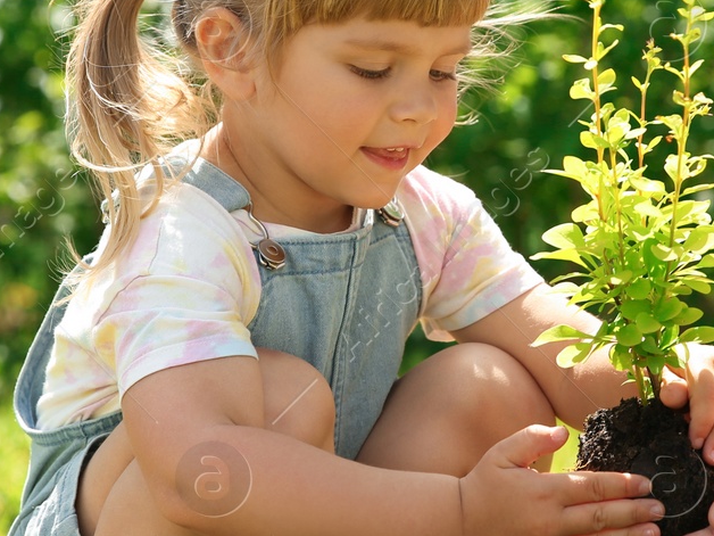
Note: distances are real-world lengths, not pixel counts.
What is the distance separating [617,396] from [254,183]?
0.62 m

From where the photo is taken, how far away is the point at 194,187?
6.68 feet

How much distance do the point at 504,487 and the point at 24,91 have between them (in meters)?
5.84

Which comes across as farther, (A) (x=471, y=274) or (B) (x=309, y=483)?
(A) (x=471, y=274)

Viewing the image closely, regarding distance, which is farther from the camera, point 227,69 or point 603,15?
point 603,15

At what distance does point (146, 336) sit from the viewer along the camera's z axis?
185 centimetres

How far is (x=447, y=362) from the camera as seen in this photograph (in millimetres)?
2046

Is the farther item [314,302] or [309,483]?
[314,302]

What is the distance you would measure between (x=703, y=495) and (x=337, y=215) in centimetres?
71

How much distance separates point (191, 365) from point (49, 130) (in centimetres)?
556

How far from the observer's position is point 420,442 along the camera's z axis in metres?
1.96

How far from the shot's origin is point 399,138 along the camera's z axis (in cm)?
198

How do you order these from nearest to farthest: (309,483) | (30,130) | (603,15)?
(309,483)
(603,15)
(30,130)

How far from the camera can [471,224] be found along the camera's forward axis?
90.9 inches

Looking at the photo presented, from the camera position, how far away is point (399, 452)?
1.97 meters

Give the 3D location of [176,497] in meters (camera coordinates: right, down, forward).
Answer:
(-0.22, 0.28, 1.76)

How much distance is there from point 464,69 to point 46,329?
2.65ft

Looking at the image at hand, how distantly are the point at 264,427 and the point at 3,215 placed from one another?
5.53m

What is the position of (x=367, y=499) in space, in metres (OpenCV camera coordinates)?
(0.01, 0.28, 1.73)

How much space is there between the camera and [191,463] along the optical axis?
5.73 ft

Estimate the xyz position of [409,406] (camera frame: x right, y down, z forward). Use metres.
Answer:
(0.08, 0.20, 2.03)

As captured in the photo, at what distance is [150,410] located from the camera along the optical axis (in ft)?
5.88

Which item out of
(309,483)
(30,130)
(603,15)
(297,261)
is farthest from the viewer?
(30,130)
